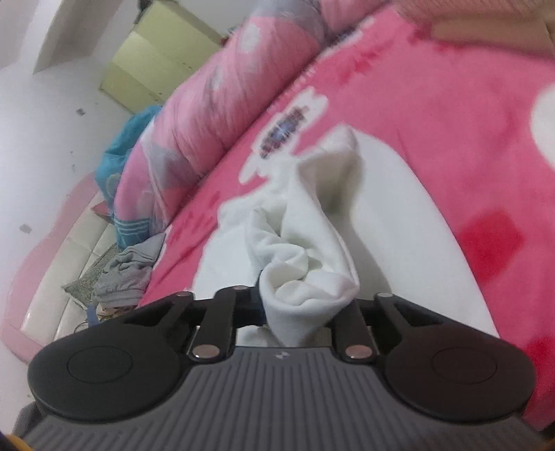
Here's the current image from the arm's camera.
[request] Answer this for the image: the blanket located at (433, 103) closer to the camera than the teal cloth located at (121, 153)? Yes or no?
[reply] Yes.
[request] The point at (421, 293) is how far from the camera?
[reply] 0.123 m.
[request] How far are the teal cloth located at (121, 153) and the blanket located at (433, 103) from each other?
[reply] 1.167 m.
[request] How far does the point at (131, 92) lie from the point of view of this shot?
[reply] 1.988 m.
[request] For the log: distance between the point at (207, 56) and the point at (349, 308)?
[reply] 2.369 m.
